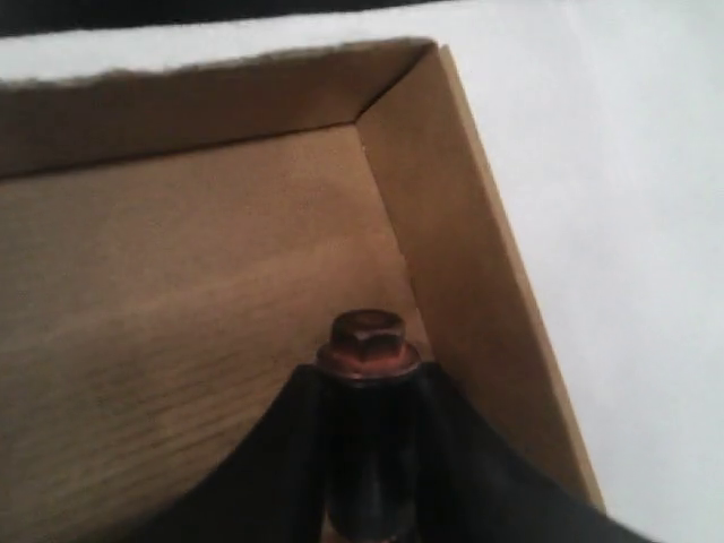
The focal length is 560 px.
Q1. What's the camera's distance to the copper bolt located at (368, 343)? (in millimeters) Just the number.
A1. 102

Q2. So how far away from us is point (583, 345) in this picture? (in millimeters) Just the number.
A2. 239

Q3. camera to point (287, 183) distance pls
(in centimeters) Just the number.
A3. 18.8

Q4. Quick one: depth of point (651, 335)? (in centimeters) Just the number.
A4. 25.6

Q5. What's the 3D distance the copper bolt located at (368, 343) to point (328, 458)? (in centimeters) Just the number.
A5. 2.3

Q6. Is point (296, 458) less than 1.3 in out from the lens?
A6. nope

